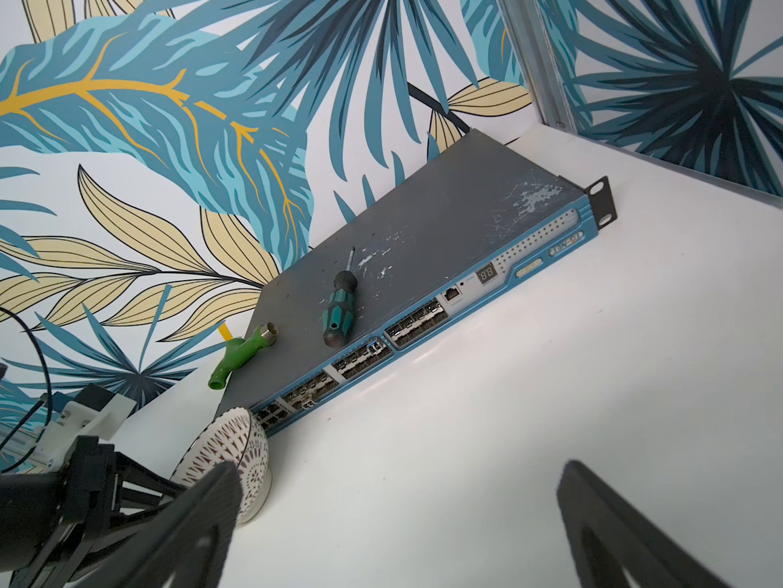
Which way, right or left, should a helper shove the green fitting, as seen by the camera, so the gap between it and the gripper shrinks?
Right
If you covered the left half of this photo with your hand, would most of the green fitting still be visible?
No
